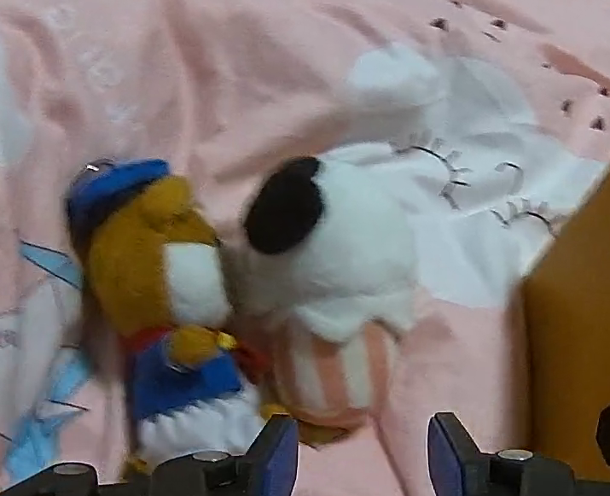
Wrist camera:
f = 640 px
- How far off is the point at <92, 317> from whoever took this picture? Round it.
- 27 centimetres.
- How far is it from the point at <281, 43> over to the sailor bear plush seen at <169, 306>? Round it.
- 17 centimetres.
